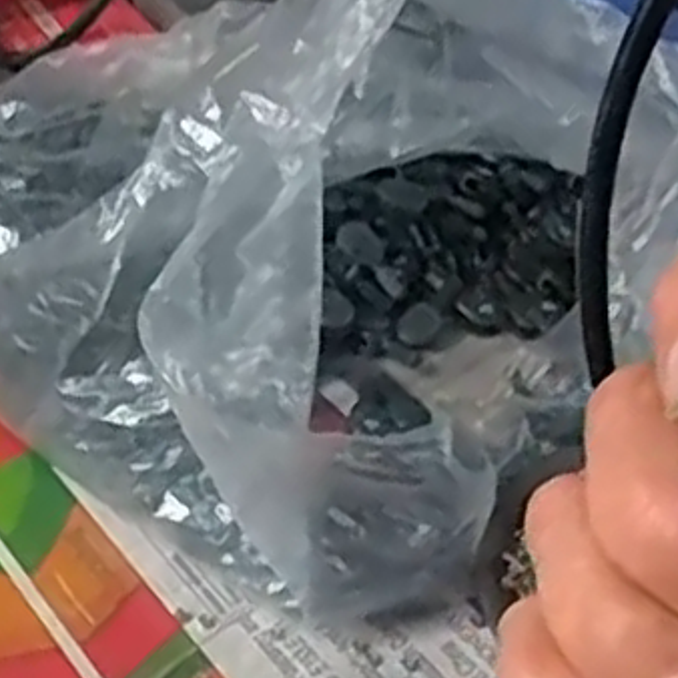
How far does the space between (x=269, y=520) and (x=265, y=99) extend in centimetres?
12.1

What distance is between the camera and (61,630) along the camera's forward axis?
35.3 centimetres

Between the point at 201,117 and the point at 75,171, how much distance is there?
0.100m

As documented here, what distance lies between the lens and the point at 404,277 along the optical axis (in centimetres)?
47.1

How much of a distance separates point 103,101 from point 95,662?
0.777 ft

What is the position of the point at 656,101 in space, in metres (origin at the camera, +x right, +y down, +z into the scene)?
(0.106, -0.079, 0.417)

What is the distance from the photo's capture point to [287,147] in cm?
35.6

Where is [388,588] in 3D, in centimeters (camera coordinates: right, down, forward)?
(1.4, 7.1, 35.0)

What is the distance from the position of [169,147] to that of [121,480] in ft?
0.339

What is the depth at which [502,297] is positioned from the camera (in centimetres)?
46.9

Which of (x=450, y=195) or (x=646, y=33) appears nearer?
(x=646, y=33)

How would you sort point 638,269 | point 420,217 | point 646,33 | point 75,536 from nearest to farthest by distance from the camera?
point 646,33, point 75,536, point 638,269, point 420,217

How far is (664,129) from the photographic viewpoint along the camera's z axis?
42.1 cm

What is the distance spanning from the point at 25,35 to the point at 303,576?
395mm

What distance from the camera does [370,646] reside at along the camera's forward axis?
35.1cm

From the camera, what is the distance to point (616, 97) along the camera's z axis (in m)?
0.278

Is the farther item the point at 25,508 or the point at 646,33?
the point at 25,508

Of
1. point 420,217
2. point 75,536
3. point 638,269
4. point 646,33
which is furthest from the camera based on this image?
point 420,217

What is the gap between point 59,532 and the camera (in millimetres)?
382

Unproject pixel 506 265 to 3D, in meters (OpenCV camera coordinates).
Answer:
(0.065, -0.028, 0.483)

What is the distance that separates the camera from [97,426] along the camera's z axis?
37.4cm

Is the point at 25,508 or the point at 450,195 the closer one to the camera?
the point at 25,508
